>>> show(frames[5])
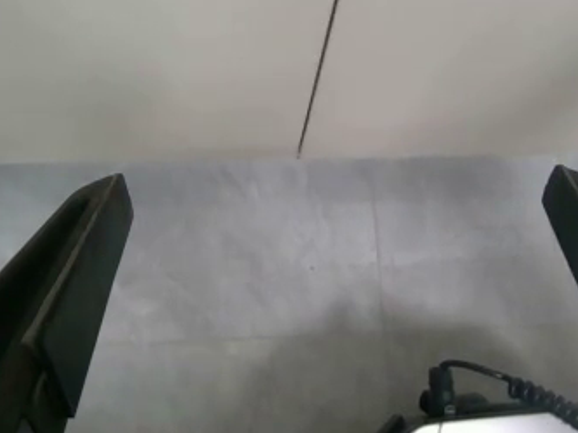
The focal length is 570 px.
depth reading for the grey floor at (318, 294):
77.4 cm
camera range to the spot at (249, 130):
56.0 cm
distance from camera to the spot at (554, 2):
35.2 cm
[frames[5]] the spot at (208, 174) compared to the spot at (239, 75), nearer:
The spot at (239, 75)
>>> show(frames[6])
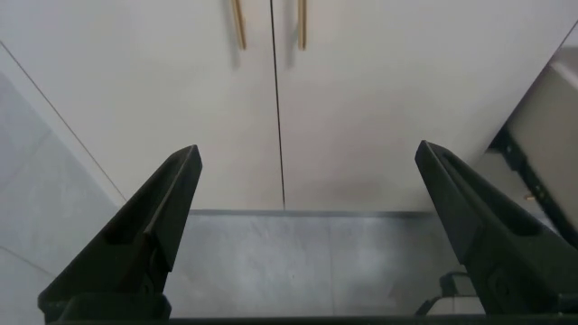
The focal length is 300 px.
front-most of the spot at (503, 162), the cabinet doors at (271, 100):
The cabinet doors at (271, 100)
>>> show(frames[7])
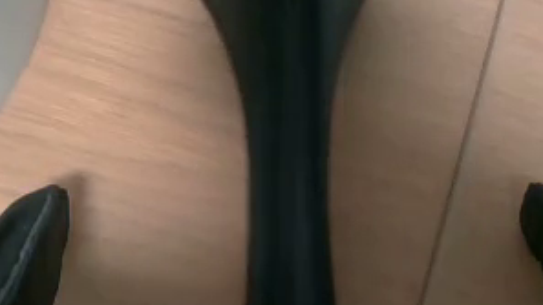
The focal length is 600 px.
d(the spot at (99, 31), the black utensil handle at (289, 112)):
6.1 cm
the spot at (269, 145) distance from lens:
12.8 cm
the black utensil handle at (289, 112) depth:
12.9 cm
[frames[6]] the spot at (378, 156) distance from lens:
51.7 cm
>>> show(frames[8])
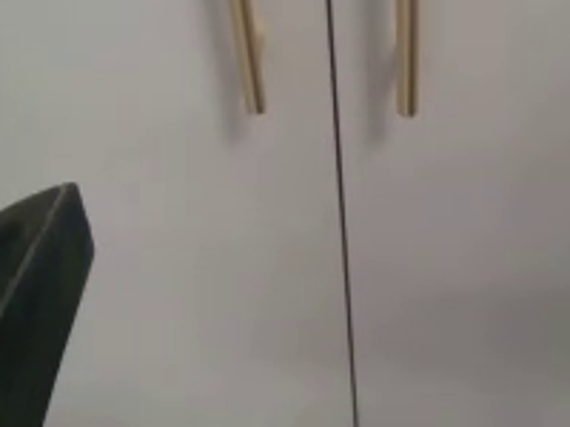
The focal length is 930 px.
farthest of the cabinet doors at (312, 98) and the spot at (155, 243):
The spot at (155, 243)
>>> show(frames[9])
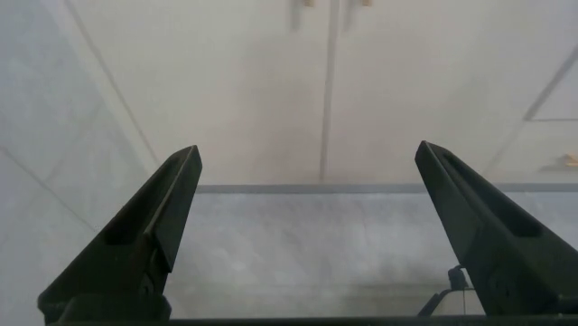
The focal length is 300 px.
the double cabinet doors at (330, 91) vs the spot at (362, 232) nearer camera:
The double cabinet doors at (330, 91)
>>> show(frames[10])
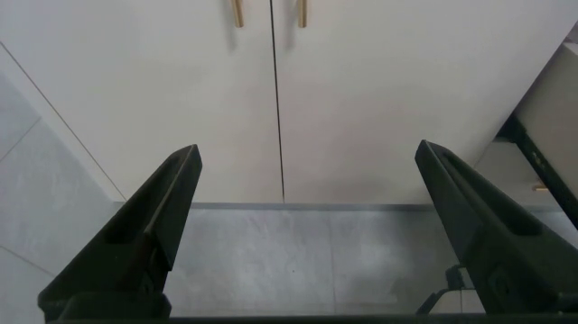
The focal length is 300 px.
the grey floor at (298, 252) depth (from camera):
70.8 cm
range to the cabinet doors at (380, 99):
43.1 cm
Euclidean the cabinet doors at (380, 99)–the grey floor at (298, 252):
42.7 cm
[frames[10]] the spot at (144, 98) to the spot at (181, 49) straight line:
11.1 cm
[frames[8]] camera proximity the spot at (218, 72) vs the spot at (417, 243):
The spot at (218, 72)
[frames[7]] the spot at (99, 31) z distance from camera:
15.8 cm
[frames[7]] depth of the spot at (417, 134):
14.5 cm
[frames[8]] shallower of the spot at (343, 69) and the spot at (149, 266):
The spot at (343, 69)
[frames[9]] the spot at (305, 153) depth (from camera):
63.7 cm
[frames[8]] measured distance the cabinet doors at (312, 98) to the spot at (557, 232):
16.4 cm
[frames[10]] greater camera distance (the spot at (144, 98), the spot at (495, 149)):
The spot at (495, 149)
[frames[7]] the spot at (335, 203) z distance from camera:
13.7 cm
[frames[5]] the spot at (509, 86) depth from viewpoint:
45.6 cm
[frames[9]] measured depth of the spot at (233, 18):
41.6 cm
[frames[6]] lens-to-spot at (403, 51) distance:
37.7 cm
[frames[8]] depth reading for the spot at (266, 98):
46.7 cm
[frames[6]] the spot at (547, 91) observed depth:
43.3 cm
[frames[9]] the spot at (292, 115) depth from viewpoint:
54.8 cm
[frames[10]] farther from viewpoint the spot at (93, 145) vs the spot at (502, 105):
The spot at (93, 145)
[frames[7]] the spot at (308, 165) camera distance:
12.7 cm
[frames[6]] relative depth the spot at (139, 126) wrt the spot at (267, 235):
-28.4 cm
